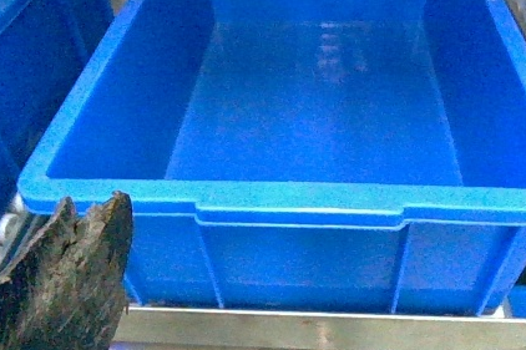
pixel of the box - 304,199
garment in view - no
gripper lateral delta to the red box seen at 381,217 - not visible
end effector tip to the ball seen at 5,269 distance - no ball in view
